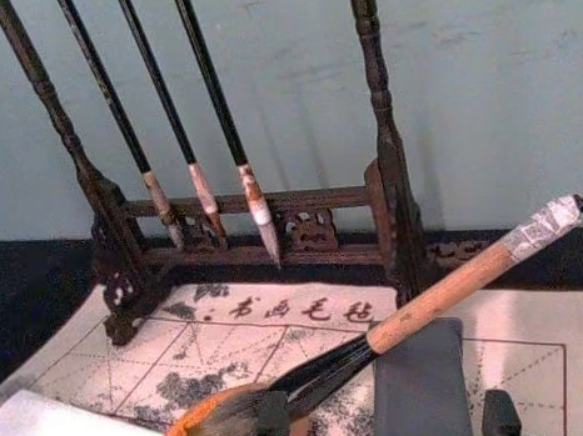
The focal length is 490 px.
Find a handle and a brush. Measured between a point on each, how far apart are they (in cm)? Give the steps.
Handle: at (557, 219), depth ≈ 20.0 cm
Brush: at (523, 237), depth ≈ 20.7 cm
Offset across the image ≈ 1.4 cm
Depth offset = 20.7 − 20.0 = 0.7 cm
Distance = √(offset across the image² + depth offset²) = √(1.4² + 0.7²) = 1.6 cm
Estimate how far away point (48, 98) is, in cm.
35.4
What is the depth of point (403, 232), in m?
0.322
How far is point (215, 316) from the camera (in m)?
0.425
